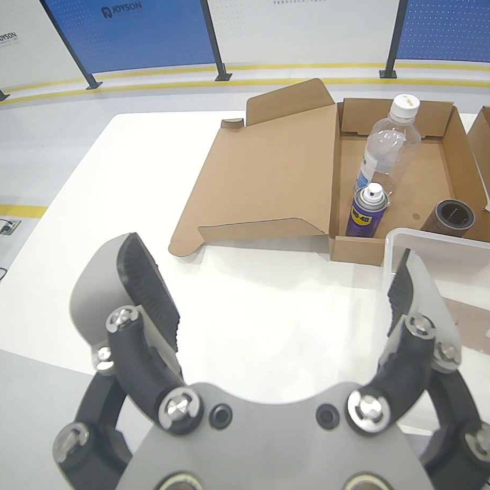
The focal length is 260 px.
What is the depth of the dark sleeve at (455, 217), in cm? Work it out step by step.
Real span ~ 5.5 cm
Edge pixels: (430, 213), (474, 221)
Span in pixels = sqrt((474 - 430)**2 + (221 - 213)**2) = 45 px
Distance = focal length * real span / span in pixels = 260 * 5.5 / 45 = 31.8 cm
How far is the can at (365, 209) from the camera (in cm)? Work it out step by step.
Real span ~ 4.1 cm
Edge pixels: (351, 207), (384, 214)
Span in pixels = sqrt((384 - 351)**2 + (214 - 207)**2) = 34 px
Distance = focal length * real span / span in pixels = 260 * 4.1 / 34 = 31.4 cm
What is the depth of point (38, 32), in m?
2.196
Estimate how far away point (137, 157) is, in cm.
57.6
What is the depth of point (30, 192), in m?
1.810
